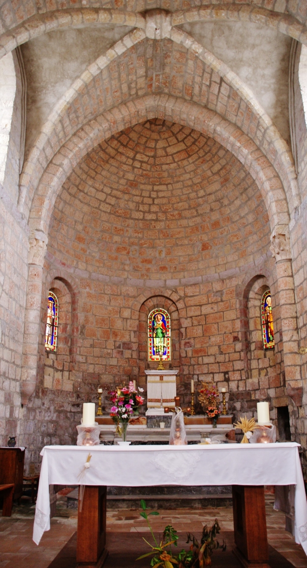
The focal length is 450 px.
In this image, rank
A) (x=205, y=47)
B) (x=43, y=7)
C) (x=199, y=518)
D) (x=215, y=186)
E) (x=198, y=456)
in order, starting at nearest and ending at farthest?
(x=198, y=456) < (x=199, y=518) < (x=43, y=7) < (x=205, y=47) < (x=215, y=186)

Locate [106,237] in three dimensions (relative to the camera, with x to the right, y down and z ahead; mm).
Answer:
(-1271, -1265, 12312)

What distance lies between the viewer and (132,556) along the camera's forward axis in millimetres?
4129

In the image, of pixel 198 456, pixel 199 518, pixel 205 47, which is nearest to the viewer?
pixel 198 456

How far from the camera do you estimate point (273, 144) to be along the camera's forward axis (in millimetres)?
8875

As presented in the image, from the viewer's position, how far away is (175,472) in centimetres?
378

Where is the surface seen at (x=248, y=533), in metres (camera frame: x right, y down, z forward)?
(0.80, 2.10, 3.83)

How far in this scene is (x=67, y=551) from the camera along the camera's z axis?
4.29 meters

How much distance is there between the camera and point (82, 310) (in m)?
11.5

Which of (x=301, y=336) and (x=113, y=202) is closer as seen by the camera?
(x=301, y=336)

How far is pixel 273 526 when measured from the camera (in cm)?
556

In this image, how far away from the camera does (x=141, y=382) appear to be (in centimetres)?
1184

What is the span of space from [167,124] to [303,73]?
13.9ft

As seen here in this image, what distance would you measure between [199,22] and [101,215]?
525 centimetres

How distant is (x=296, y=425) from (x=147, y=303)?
17.9ft

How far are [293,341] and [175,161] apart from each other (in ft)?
20.3

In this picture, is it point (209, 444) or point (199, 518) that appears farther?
point (199, 518)

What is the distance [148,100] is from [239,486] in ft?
28.4

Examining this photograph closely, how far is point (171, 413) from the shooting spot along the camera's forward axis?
9266 millimetres

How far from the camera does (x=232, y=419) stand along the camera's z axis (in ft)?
35.1

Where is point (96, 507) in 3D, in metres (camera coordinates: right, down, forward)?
(-0.49, 1.91, 3.89)

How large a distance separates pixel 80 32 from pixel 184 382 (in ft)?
27.2

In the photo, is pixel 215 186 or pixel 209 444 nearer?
pixel 209 444
